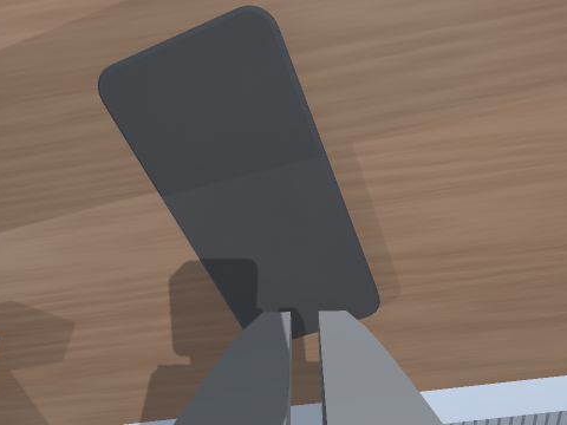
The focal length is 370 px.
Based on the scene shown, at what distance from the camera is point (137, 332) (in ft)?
0.693

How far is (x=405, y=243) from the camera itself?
0.585 feet

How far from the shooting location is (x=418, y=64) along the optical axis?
0.466 feet

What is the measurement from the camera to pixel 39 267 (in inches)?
7.63

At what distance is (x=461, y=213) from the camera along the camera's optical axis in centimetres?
16.9

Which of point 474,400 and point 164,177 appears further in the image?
point 474,400

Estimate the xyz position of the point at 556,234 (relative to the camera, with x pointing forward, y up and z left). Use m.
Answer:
(0.172, -0.011, -0.134)

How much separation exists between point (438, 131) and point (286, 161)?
66 millimetres

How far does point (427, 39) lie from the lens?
0.452ft

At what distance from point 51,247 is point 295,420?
179 mm

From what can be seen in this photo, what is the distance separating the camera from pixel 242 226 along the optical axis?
16.9 centimetres

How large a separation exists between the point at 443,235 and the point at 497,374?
4.32 inches

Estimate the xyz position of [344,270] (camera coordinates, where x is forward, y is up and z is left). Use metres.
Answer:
(0.177, -0.028, -0.030)

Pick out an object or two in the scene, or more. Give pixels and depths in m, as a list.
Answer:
- phone [243, 168]: 0.156 m

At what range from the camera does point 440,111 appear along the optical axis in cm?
14.9
